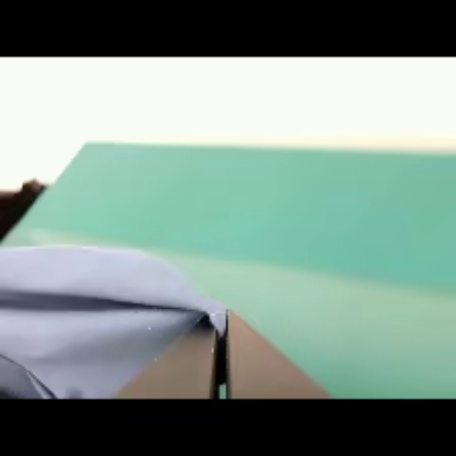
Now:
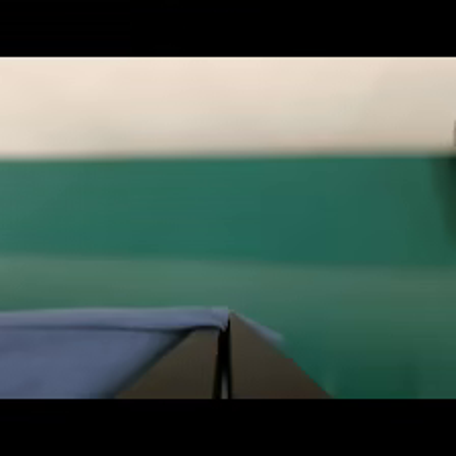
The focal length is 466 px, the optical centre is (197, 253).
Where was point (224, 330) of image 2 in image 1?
on the gripper
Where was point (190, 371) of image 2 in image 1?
on the gripper
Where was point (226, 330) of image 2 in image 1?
on the gripper
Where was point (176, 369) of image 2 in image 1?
on the gripper
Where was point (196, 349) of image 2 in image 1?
on the gripper
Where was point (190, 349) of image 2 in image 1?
on the gripper
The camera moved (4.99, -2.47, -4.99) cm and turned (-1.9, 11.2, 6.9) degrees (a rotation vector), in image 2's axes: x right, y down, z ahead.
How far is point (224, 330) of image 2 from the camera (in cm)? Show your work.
Match in image 1: it moves with the camera, so can't triangulate
Depth by eye ≈ 14.7 cm
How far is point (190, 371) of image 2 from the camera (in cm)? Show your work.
Match in image 1: it moves with the camera, so can't triangulate
Depth by eye ≈ 11.6 cm
